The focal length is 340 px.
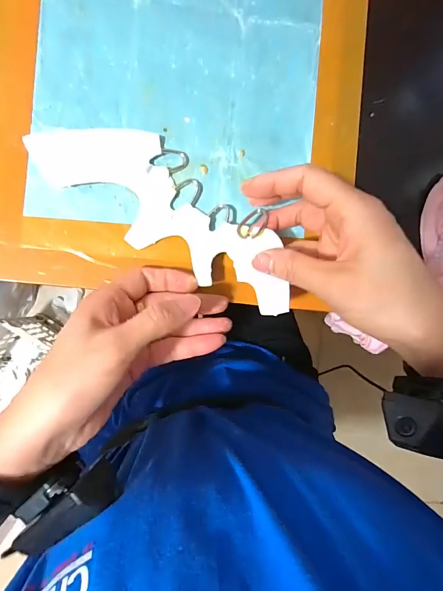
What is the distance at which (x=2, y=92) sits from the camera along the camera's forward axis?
25.1 centimetres

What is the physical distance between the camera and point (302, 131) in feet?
0.92

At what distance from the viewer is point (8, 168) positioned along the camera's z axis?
0.25 m

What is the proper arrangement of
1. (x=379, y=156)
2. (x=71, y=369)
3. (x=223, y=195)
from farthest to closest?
(x=379, y=156)
(x=223, y=195)
(x=71, y=369)

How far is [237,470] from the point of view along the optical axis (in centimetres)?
21.5

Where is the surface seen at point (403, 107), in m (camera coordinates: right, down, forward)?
(0.186, -0.193, 0.343)

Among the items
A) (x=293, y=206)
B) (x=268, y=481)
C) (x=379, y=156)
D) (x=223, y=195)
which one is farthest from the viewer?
(x=379, y=156)

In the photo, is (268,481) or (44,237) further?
(44,237)

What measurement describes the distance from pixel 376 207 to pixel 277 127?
0.435ft

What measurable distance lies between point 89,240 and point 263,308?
0.14 metres

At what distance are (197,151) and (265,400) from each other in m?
0.25

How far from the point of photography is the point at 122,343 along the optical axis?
0.621 feet

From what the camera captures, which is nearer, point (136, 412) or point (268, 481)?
point (268, 481)

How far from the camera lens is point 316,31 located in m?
0.28

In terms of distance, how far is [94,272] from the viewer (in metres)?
0.26

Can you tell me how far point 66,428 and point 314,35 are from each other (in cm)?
34.6

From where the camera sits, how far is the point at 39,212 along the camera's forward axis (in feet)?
0.83

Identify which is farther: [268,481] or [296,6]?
[296,6]

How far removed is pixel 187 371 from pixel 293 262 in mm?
234

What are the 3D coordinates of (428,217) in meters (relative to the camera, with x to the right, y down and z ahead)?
(0.182, -0.069, 0.294)

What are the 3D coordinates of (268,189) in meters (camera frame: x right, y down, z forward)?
(0.031, -0.069, 0.217)

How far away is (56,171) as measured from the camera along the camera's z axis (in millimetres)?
254

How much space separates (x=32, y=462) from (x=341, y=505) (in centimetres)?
17.6
